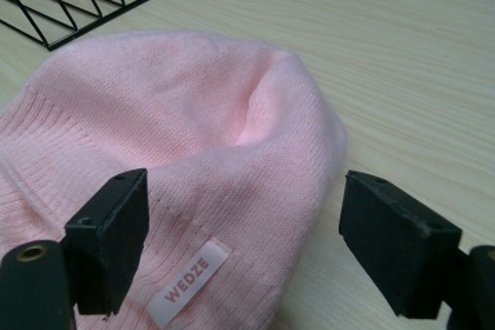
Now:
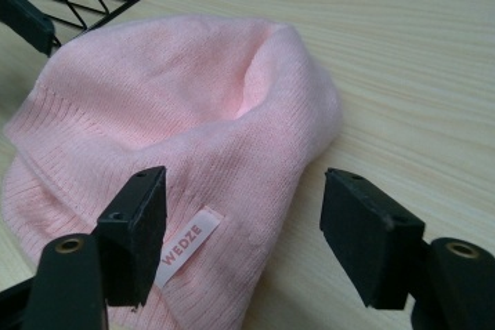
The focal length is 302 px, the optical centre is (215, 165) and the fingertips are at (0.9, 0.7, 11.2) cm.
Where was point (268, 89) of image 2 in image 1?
[277, 116]
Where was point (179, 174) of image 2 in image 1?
[188, 202]
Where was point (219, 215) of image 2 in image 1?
[227, 248]
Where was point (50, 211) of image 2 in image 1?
[30, 229]
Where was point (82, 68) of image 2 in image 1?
[81, 75]
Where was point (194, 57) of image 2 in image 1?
[201, 76]
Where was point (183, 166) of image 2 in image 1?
[193, 194]
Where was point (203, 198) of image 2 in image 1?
[212, 229]
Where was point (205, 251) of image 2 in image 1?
[212, 288]
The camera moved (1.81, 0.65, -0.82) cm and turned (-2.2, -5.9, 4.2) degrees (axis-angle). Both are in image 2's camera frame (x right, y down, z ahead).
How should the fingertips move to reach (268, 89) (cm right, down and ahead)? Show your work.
In image 1: (277, 116)
Lens distortion: small
Corrected for the turn = (277, 116) rotated by (2.2, 5.9, -4.2) degrees = (306, 97)
Shift in x = 306 - 268 = 38 px
Pixels from centre = 306 - 215 = 91 px
Depth = (focal length × move right - pixels from centre × move ahead) / shift = (302 × 1.81 - 91 × (-0.82)) / 38 = (546.62 - (-74.62)) / 38 = 621.24 / 38 = 16.3 cm
Right of the camera = (x - centre x) × depth / focal length = (268 - 215) × 16.3 / 302 = 2.9 cm
Down from the camera = (y - centre y) × depth / focal length = (89 - 165) × 16.3 / 302 = -4.1 cm
From the fingertips = (right, down, depth) - fingertips = (2.9, -4.1, 16.3) - (0.9, 0.7, 11.2) = (2.0, -4.8, 5.1) cm
Between the fingers? no
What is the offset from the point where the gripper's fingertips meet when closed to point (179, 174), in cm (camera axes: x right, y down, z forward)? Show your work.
In image 1: (188, 202)
Lens distortion: small
Corrected for the turn = (188, 202) rotated by (2.2, 5.9, -4.2) degrees = (222, 191)
Shift in x = 222 - 179 = 43 px
Pixels from centre = 222 - 215 = 7 px
Depth = (focal length × move right - pixels from centre × move ahead) / shift = (302 × 1.81 - 7 × (-0.82)) / 43 = (546.62 - (-5.74)) / 43 = 552.36 / 43 = 12.8 cm
Right of the camera = (x - centre x) × depth / focal length = (179 - 215) × 12.8 / 302 = -1.5 cm
Down from the camera = (y - centre y) × depth / focal length = (174 - 165) × 12.8 / 302 = 0.4 cm
From the fingertips = (right, down, depth) - fingertips = (-1.5, 0.4, 12.8) - (0.9, 0.7, 11.2) = (-2.4, -0.3, 1.6) cm
Between the fingers? no
